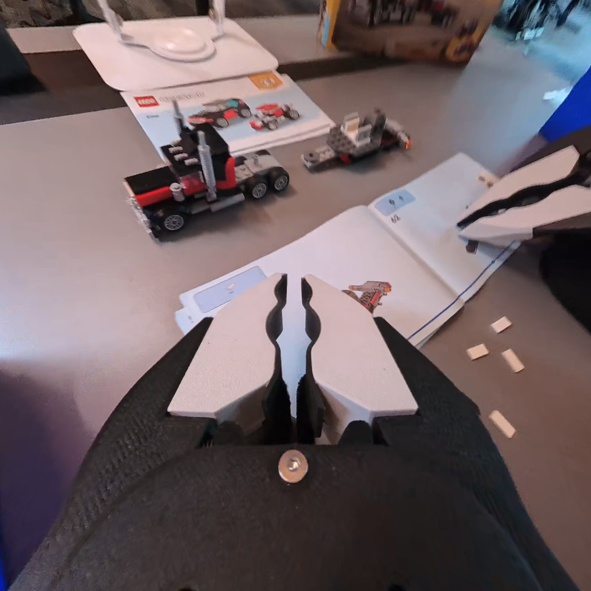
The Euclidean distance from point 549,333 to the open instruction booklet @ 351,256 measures 0.18 m.
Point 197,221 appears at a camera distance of 0.22 m.
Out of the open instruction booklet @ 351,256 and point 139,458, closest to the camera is point 139,458.
